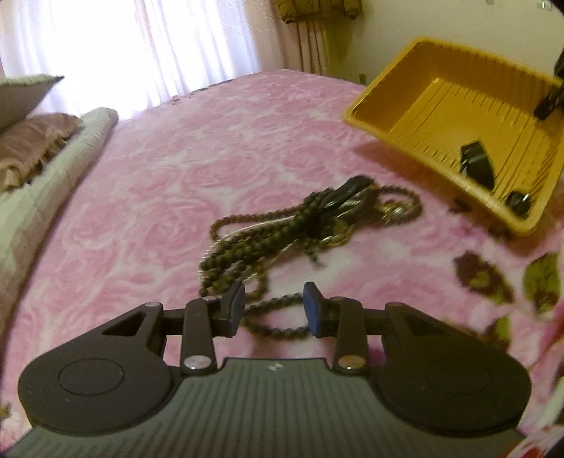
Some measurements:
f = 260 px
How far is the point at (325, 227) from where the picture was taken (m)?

0.214 meters

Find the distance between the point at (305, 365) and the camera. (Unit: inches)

2.4 inches

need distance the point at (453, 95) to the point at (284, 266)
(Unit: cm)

34.2 centimeters

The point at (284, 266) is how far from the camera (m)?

0.206 meters

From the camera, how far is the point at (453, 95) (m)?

0.282 meters

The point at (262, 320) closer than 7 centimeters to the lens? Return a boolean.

false

